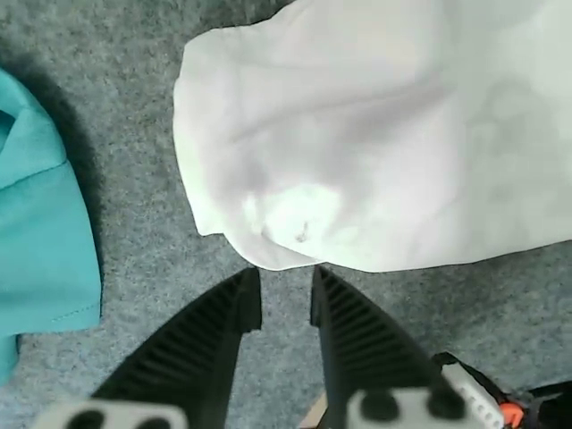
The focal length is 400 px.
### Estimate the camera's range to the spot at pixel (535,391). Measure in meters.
The spot at pixel (535,391) sits about 0.263 meters away.

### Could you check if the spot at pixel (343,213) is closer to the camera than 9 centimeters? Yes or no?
no

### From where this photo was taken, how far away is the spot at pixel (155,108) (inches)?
The spot at pixel (155,108) sits about 6.4 inches away.

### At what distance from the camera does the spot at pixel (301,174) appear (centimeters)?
17.4 centimeters from the camera.

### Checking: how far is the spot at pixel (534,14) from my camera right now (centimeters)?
Maybe 15.6 centimeters.

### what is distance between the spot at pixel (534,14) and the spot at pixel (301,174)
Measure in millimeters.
They're about 109 millimeters apart.

